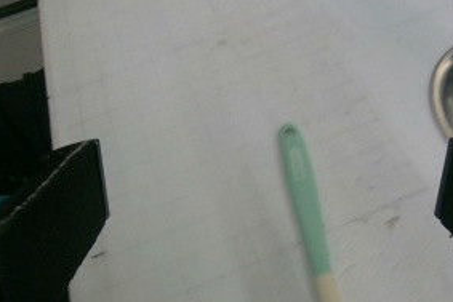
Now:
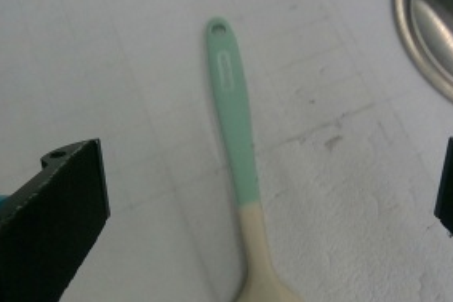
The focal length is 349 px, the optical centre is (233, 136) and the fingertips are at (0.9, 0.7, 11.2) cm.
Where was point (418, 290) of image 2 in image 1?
out of view
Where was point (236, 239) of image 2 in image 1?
out of view
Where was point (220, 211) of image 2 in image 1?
[298, 282]
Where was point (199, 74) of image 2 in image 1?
[275, 167]
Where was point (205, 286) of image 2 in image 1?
out of view
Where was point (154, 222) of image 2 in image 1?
[240, 291]
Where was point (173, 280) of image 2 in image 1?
out of view
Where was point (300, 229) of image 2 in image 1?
[371, 300]
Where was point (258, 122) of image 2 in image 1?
[326, 205]
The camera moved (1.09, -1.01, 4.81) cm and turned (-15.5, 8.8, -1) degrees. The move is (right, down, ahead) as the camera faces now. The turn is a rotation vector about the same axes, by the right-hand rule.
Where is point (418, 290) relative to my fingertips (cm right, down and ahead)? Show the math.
Same point in image 1: out of view, so can't triangulate
Depth by eye ≈ 17.2 cm
Right of the camera = (x − centre x) × depth / focal length = (418 − 233) × 17.2 / 349 = 9.1 cm
Down from the camera = (y − centre y) × depth / focal length = (290 − 136) × 17.2 / 349 = 7.6 cm
Offset = (right, down, depth) − fingertips = (9.1, 7.6, 17.2) − (0.9, 0.7, 11.2) = (8.2, 6.9, 6.0) cm
Would closing now pinch that exact spot? no
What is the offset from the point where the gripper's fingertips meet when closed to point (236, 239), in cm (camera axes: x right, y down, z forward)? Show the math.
Same point in image 1: out of view, so can't triangulate
Depth by eye ≈ 17.7 cm
Right of the camera = (x − centre x) × depth / focal length = (236 − 233) × 17.7 / 349 = 0.2 cm
Down from the camera = (y − centre y) × depth / focal length = (239 − 136) × 17.7 / 349 = 5.2 cm
Offset = (right, down, depth) − fingertips = (0.2, 5.2, 17.7) − (0.9, 0.7, 11.2) = (-0.7, 4.5, 6.5) cm
Would closing now pinch that exact spot? no
